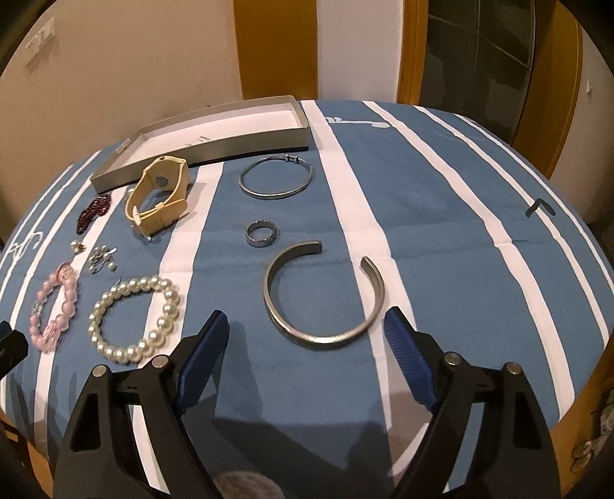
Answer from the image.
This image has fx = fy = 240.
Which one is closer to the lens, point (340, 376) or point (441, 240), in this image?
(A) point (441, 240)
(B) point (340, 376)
(B) point (340, 376)

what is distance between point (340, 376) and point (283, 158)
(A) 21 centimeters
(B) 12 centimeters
(A) 21 centimeters

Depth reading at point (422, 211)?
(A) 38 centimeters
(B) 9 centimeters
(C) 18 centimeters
(C) 18 centimeters

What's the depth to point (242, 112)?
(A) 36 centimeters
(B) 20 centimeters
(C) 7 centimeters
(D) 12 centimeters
(A) 36 centimeters

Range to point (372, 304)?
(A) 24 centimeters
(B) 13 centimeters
(B) 13 centimeters

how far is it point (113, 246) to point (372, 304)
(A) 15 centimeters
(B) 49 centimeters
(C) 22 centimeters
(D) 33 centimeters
(C) 22 centimeters

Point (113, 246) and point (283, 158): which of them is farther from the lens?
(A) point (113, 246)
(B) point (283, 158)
(B) point (283, 158)

